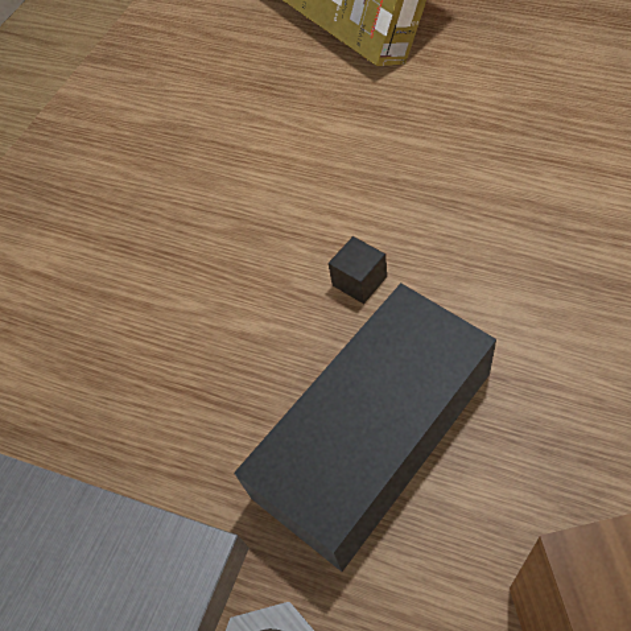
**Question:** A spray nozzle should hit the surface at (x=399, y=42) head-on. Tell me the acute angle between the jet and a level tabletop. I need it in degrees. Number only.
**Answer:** 0

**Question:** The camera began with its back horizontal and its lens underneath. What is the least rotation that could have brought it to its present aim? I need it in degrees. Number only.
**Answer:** 33

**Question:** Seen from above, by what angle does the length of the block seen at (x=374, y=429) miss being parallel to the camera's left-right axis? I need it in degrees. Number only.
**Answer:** 50

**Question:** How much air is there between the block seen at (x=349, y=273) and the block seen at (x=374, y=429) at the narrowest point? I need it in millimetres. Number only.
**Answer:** 21

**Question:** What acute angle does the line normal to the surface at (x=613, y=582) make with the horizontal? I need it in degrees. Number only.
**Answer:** 90

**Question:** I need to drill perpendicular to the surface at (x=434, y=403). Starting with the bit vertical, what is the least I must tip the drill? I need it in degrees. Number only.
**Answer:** 1

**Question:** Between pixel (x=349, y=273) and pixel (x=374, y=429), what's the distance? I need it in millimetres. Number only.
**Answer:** 88

